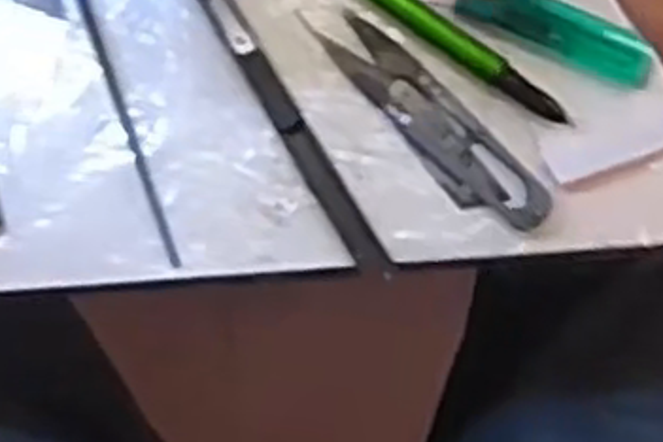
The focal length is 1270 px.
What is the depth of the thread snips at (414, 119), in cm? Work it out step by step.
Edges: (343, 14), (546, 220)
Actual span ≈ 10.6 cm
Apparent span = sqrt((546 - 343)^2 + (220 - 14)^2) = 289 px
Distance = focal length * actual span / apparent span = 1270 * 10.6 / 289 = 46.6 cm
